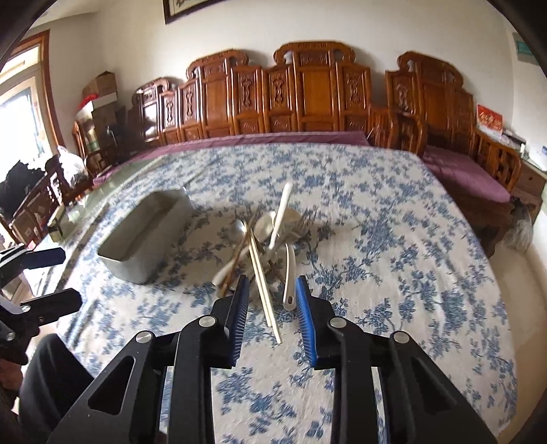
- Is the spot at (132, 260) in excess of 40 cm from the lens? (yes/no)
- No.
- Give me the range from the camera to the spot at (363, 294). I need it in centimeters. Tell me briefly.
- The estimated depth of the spot at (363, 294) from the camera is 24.1 cm.
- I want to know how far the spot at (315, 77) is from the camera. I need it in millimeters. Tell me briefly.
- The depth of the spot at (315, 77) is 1048 mm.
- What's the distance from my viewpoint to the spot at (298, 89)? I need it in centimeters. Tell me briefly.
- Along the camera's viewing axis, the spot at (298, 89) is 111.7 cm out.
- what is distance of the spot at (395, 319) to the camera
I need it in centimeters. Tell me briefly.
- The estimated depth of the spot at (395, 319) from the camera is 20.5 cm.
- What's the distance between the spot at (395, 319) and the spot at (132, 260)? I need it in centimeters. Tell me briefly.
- Straight-line distance, the spot at (395, 319) to the spot at (132, 260): 36.3 cm.
